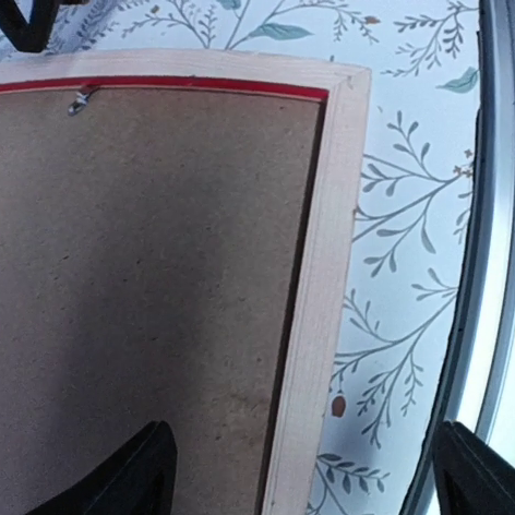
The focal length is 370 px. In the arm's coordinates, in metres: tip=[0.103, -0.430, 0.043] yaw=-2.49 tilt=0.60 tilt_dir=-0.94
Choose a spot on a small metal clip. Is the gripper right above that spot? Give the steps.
Small metal clip: at (84, 93)
Spot straight below the gripper: (303, 417)
Gap right in the image ~ -0.103 m
Gap up in the image ~ 0.136 m
Image right, in the arm's axes = (cos(yaw), sin(yaw)) = (cos(-2.49), sin(-2.49)) = (-0.795, -0.606)
Image up, in the arm's axes = (-sin(yaw), cos(yaw)) = (0.606, -0.795)
Move = gap right * image right + gap up * image up = -0.103 * (-0.795, -0.606) + 0.136 * (0.606, -0.795) = (0.164, -0.046) m
Target = tip + move = (0.103, -0.430) + (0.164, -0.046) = (0.267, -0.476) m
Distance to move = sqrt(0.164**2 + (-0.046)**2) = 0.170 m
Lined up (within 0.02 m)? 0.170 >= 0.02, so no
